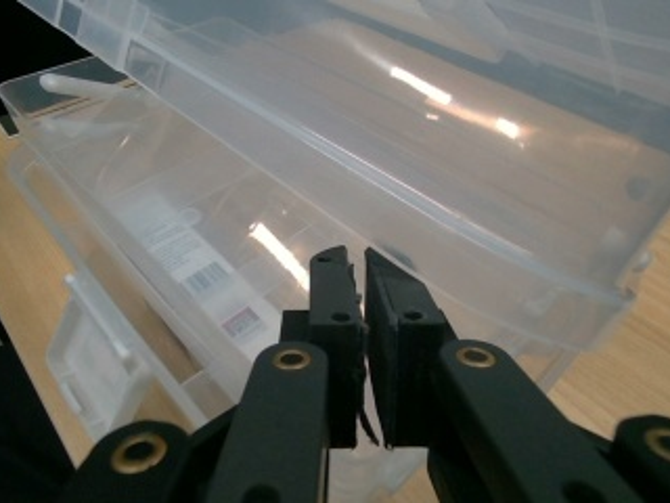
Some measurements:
(1) What's nearer the camera in this picture, the spot at column 93, row 374 or the spot at column 317, row 455?
Solution: the spot at column 317, row 455
(2) Given the spot at column 319, row 290 and the spot at column 158, row 365, return the one closer to the camera.
Solution: the spot at column 319, row 290
(3) Which sits in front relative to the camera, the spot at column 30, row 434 or the spot at column 390, row 290?
Solution: the spot at column 390, row 290
(4) If you stretched a string from the spot at column 319, row 290 straight to the spot at column 317, row 455, how long would it be (mm)?
Solution: 41mm
(5) 800mm: is the spot at column 639, row 286 farther than that from the camera?
Solution: no
